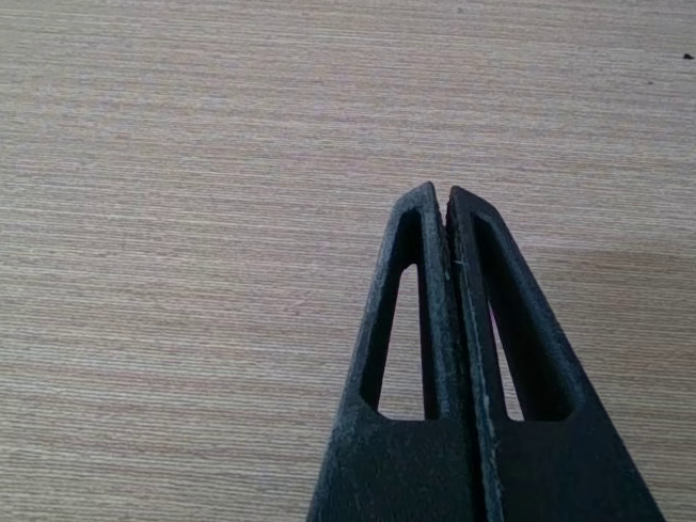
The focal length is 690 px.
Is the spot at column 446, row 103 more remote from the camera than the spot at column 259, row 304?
Yes.
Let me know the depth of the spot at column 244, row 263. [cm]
15.8 centimeters.
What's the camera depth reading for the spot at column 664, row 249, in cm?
15.6 centimeters.
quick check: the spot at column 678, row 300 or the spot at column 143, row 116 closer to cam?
The spot at column 678, row 300.
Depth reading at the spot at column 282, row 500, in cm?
13.0 centimeters.
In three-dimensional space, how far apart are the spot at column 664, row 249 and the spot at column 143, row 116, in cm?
13.6 centimeters.
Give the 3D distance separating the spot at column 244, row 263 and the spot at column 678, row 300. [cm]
9.8 centimeters.
